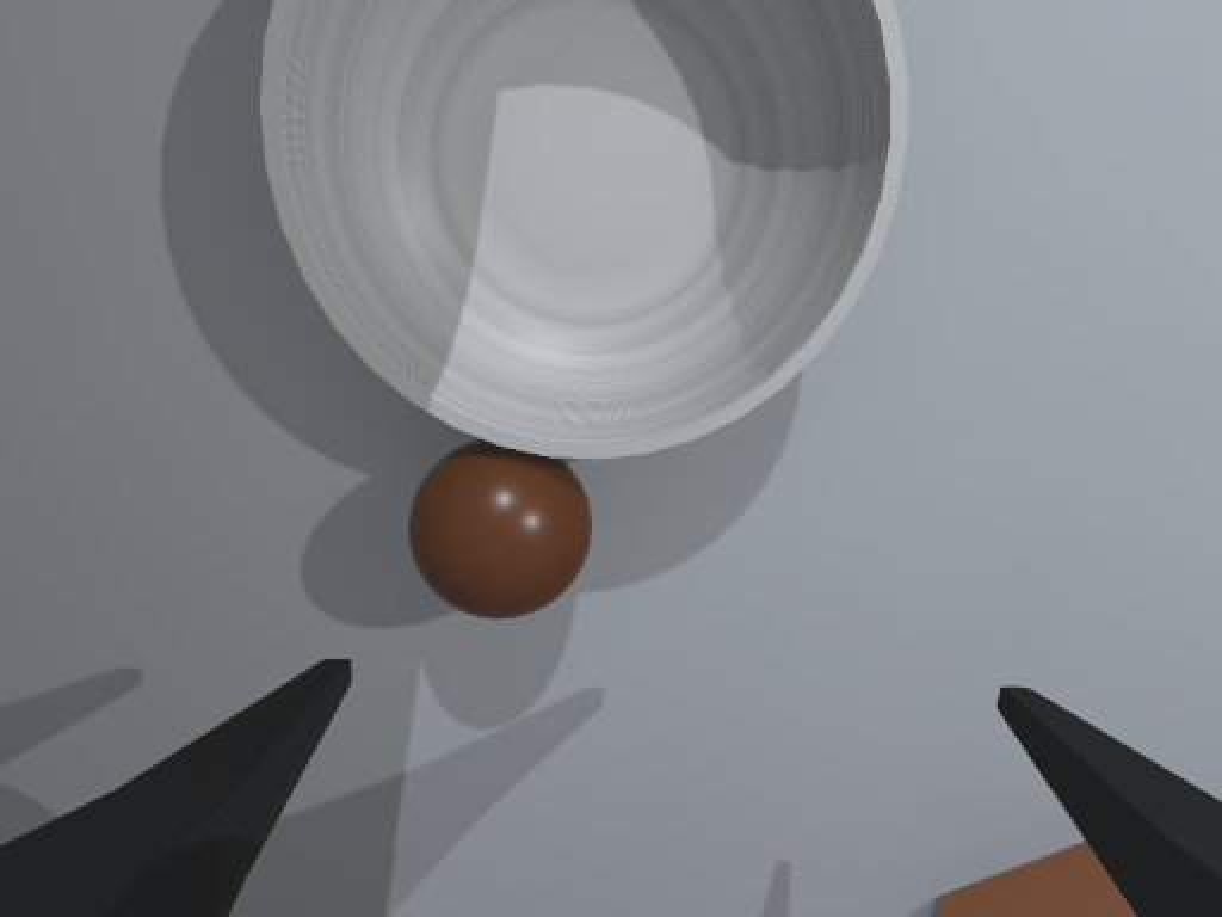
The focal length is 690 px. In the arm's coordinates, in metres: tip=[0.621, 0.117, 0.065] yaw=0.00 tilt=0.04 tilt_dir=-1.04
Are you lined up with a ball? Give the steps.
Ball: pixel (500, 528)
Where the gripper would land: (652, 524)
Offset right in the picture ≈ -0.032 m
Offset up in the picture ≈ 0.015 m
Picture right, in the arm's axes = (cos(yaw), sin(yaw)) = (cos(0.00), sin(0.00)) = (1.000, 0.000)
Picture up, in the arm's axes = (-sin(yaw), cos(yaw)) = (0.000, 1.000)
Move = offset right × picture right + offset up × picture up = -0.032 × (1.000, 0.000) + 0.015 × (0.000, 1.000) = (-0.032, 0.015) m
New position = tip + move = (0.621, 0.117) + (-0.032, 0.015) = (0.589, 0.132) m
Length of the move = √((-0.032)² + 0.015²) = 0.035 m
Lined up (within 0.02 m)? 0.035 ≥ 0.02, so no
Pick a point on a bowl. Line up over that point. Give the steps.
Bowl: pixel (585, 199)
Where the gripper would land: (652, 524)
Offset right in the picture ≈ -0.018 m
Offset up in the picture ≈ 0.076 m
Picture right, in the arm's axes = (cos(yaw), sin(yaw)) = (cos(0.00), sin(0.00)) = (1.000, 0.000)
Picture up, in the arm's axes = (-sin(yaw), cos(yaw)) = (0.000, 1.000)
Move = offset right × picture right + offset up × picture up = -0.018 × (1.000, 0.000) + 0.076 × (0.000, 1.000) = (-0.018, 0.076) m
New position = tip + move = (0.621, 0.117) + (-0.018, 0.076) = (0.603, 0.193) m
Length of the move = √((-0.018)² + 0.076²) = 0.078 m
Lined up before the move (within 0.02 m)? 0.078 ≥ 0.02, so no
